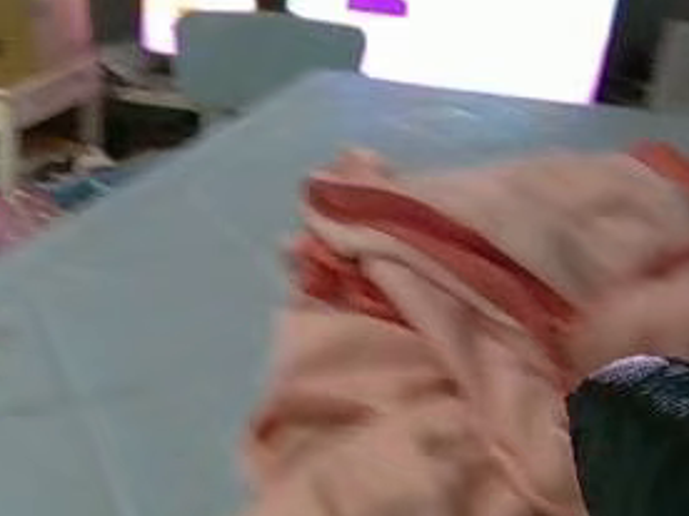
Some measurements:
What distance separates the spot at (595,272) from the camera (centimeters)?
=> Approx. 33.2 centimeters.
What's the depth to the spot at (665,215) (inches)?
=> Approx. 13.7 inches.
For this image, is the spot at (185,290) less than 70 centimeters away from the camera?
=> Yes.
